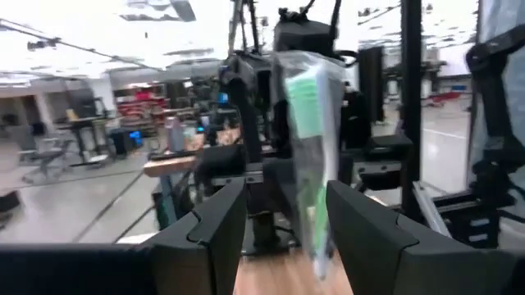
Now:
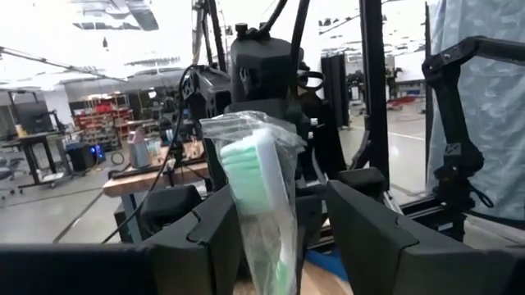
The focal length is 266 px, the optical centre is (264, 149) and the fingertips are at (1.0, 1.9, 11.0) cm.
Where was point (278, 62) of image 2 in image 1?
[317, 39]
